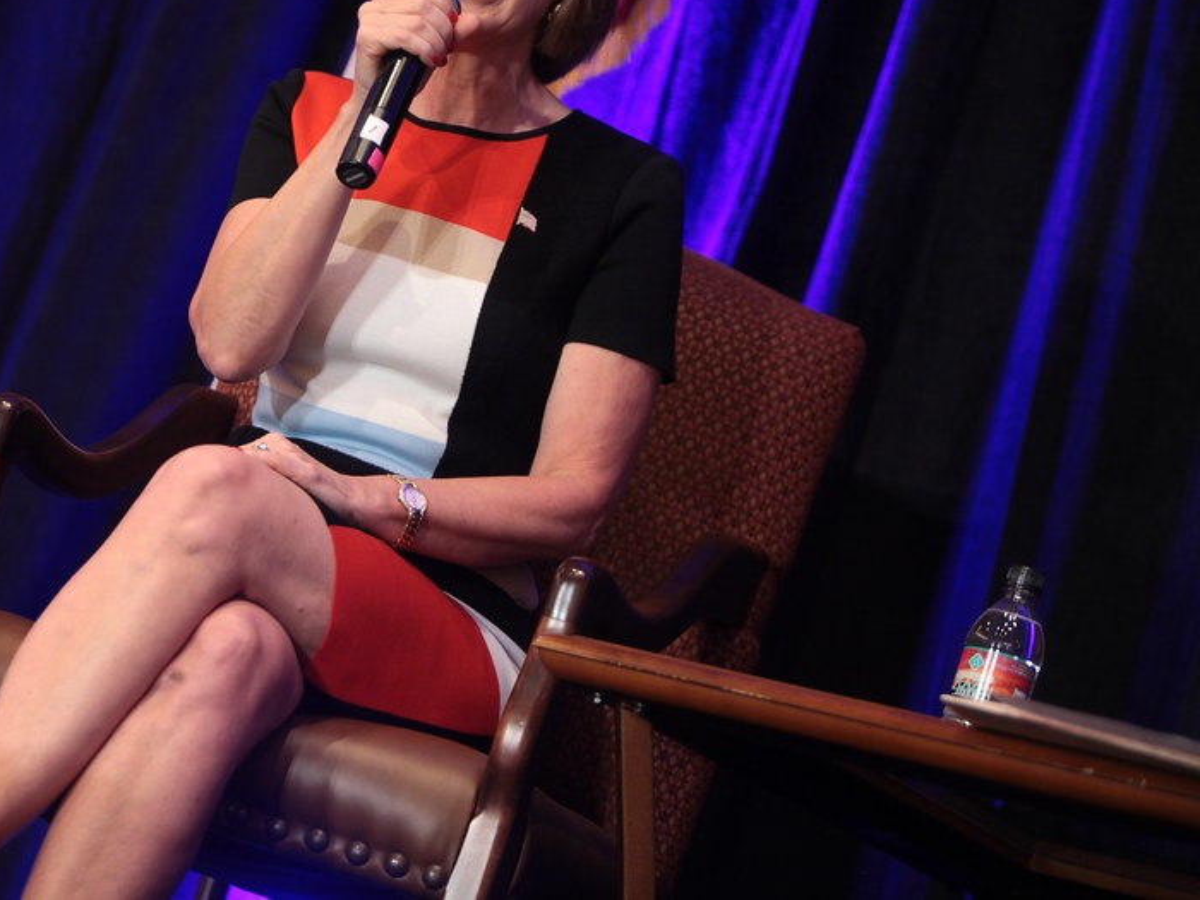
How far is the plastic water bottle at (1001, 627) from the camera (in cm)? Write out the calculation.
Edges: (1030, 566), (988, 700)
True size ≈ 10.2 cm
Apparent size = √((1030 - 988)² + (700 - 566)²) = 140 px
Focal length ≈ 8040 px
Distance = focal length × true size / apparent size = 8040 × 10.2 / 140 = 585.8 cm
